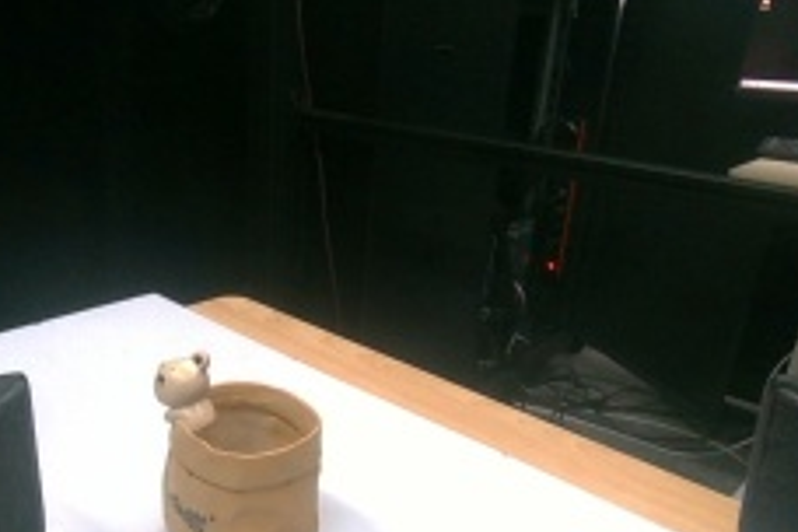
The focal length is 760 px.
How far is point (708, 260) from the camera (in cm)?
173.0
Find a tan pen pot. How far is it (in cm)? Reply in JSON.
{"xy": [246, 463], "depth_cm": 34.5}
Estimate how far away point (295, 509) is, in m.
0.372
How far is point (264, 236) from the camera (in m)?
1.603
